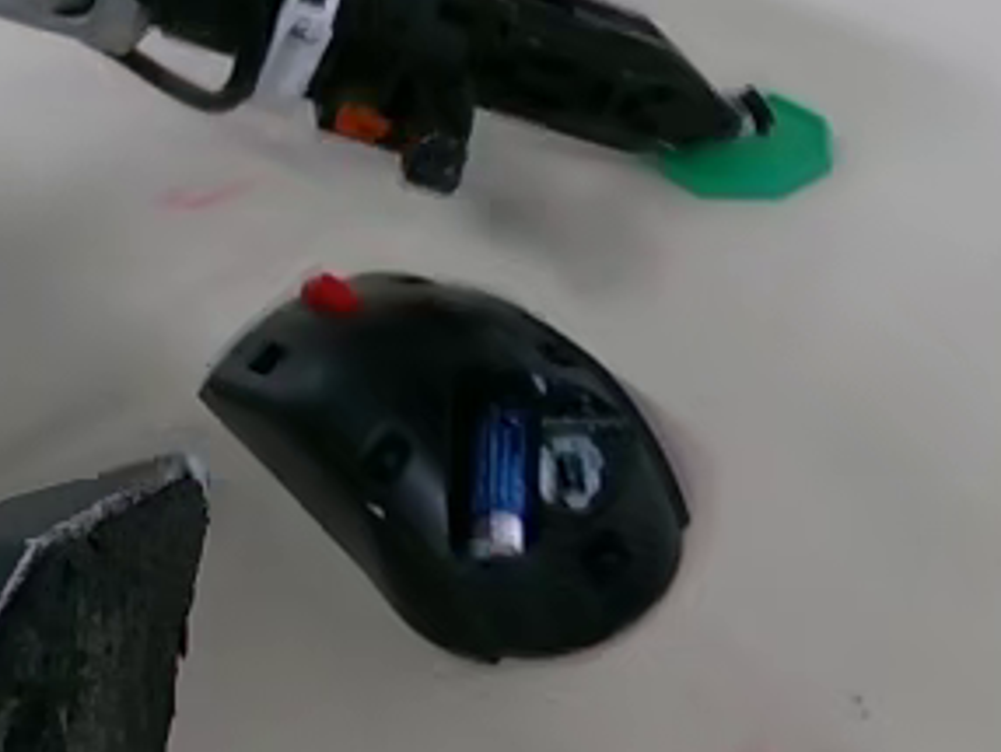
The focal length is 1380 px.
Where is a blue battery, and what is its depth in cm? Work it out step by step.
Location: (502, 431)
Endpoints: (496, 558), (504, 408)
Apparent size = √((504 − 496)² + (558 − 408)²) = 150 px
Physical size ≈ 2.7 cm
Distance from the camera = focal length × physical size / apparent size = 1380 × 2.7 / 150 = 24.8 cm
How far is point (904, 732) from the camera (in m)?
0.230
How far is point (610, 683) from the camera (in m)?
0.243
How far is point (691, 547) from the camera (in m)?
0.264
